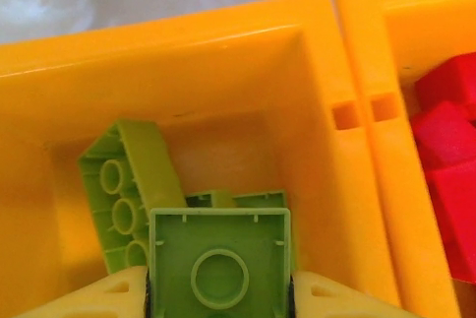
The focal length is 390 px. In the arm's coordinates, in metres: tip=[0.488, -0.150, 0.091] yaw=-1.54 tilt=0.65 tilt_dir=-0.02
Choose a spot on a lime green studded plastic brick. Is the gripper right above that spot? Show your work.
Lime green studded plastic brick: at (220, 291)
Spot straight below the gripper: (221, 292)
Error right in the image ≈ -0.001 m
Error up in the image ≈ 0.002 m
Image right, in the arm's axes = (cos(yaw), sin(yaw)) = (cos(-1.54), sin(-1.54)) = (0.031, -1.000)
Image up, in the arm's axes = (-sin(yaw), cos(yaw)) = (1.000, 0.031)
Move = error right × image right + error up × image up = -0.001 × (0.031, -1.000) + 0.002 × (1.000, 0.031) = (0.002, 0.001) m
New position = tip + move = (0.488, -0.150) + (0.002, 0.001) = (0.490, -0.149) m
Distance to move = √(0.002² + 0.001²) = 0.002 m
Lined up (within 0.02 m)? 0.002 < 0.02, so yes
